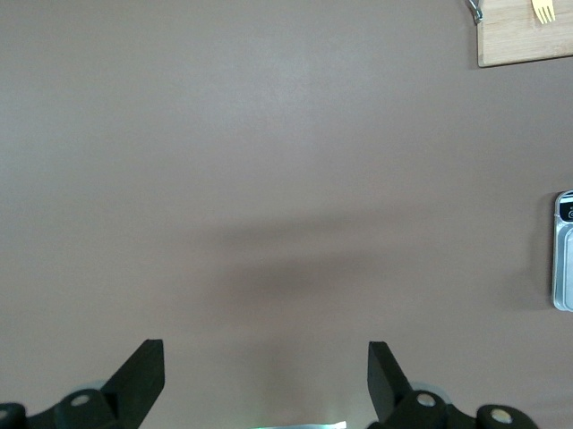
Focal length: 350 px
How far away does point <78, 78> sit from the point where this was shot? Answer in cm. ~52.4 cm
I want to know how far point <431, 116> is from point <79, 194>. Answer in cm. ~57.2 cm
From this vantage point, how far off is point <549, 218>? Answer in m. ~0.558 m
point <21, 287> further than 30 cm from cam yes
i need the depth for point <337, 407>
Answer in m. ~0.638 m
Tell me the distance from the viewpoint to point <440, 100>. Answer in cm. ~52.2 cm
